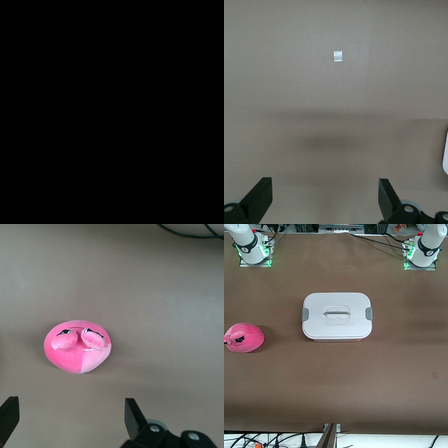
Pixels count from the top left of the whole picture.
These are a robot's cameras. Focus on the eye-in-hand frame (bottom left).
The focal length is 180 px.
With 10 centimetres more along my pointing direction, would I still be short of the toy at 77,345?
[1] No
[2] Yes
2

